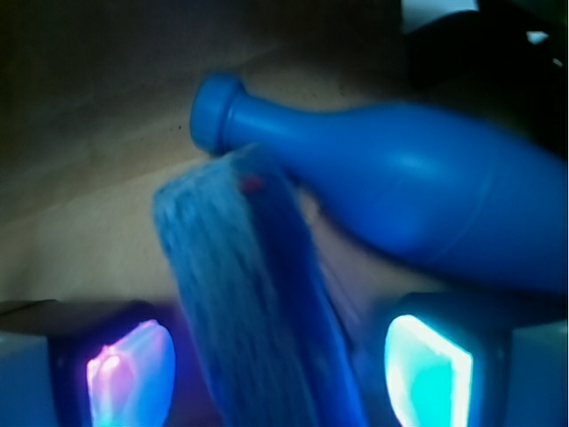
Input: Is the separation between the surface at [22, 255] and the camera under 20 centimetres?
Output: Yes.
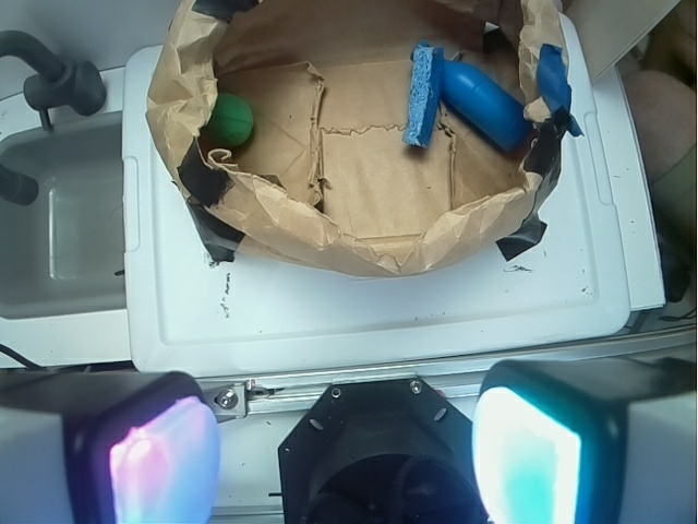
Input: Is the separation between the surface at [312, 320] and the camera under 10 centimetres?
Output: No.
